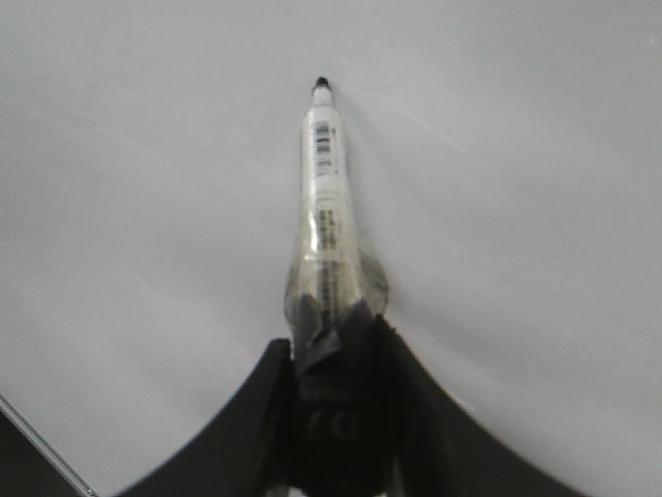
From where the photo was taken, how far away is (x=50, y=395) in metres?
0.388

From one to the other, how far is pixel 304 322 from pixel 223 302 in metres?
0.112

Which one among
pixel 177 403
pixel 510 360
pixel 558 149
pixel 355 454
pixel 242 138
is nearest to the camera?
pixel 355 454

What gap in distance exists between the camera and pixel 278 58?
19.3 cm

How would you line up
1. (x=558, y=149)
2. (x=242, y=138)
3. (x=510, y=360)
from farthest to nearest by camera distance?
(x=242, y=138)
(x=510, y=360)
(x=558, y=149)

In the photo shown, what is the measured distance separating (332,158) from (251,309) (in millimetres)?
87

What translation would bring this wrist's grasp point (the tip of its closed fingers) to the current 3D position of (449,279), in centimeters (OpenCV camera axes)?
(4.1, -1.7, 6.8)

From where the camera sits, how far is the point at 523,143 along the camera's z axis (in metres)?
0.159

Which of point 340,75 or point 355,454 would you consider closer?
point 355,454

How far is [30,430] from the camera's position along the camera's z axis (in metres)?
0.427

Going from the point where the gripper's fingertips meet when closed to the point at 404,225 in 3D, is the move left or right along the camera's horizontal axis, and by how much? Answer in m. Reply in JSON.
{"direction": "right", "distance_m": 0.025}

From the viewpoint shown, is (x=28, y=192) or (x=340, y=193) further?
(x=28, y=192)

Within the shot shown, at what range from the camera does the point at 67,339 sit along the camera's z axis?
34.9 cm

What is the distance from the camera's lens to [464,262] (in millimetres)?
179

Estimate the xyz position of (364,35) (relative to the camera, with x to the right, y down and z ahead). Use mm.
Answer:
(13, -69, 175)

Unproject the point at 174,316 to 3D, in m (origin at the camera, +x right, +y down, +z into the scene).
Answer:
(-0.083, 0.043, 0.277)

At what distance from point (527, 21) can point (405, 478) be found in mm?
139

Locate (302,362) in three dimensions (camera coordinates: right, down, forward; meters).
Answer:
(-0.005, 0.025, 0.100)

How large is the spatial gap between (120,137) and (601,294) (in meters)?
0.221

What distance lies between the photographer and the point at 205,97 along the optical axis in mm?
217

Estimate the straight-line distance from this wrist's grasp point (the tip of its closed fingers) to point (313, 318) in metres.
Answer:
0.032

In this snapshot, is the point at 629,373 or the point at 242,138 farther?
the point at 242,138

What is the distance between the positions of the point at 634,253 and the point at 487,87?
67 mm

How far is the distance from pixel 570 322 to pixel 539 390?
2.9 cm

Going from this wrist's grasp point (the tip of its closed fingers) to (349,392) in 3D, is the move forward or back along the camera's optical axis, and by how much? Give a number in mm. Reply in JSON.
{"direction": "back", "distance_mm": 26}

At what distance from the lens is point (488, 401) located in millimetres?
191

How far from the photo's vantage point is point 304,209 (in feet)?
0.672
